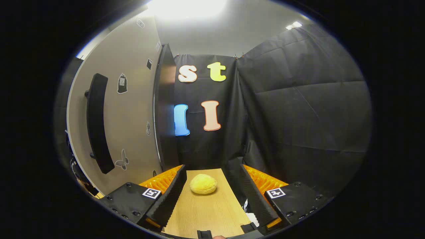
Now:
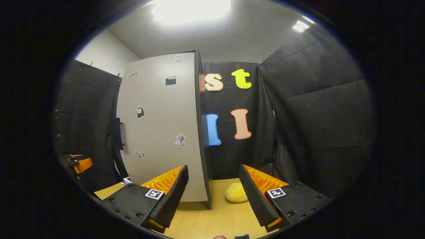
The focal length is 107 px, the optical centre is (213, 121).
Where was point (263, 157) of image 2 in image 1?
[232, 150]
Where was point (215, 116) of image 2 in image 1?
[186, 106]
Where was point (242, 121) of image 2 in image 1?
[212, 113]
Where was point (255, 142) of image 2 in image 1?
[225, 135]
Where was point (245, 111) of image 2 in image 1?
[216, 103]
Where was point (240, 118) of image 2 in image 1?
[210, 109]
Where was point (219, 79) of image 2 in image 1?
[194, 71]
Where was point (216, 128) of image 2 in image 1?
[185, 118]
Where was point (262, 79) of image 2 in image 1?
[238, 73]
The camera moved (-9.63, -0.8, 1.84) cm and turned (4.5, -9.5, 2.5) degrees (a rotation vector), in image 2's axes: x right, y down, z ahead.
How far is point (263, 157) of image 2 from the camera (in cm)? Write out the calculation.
Match in image 1: (232, 150)
Lens distortion: too large to triangulate
Estimated depth ≈ 71.0 cm
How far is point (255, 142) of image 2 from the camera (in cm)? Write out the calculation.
Match in image 1: (225, 135)
Lens distortion: too large to triangulate
Estimated depth ≈ 75.7 cm
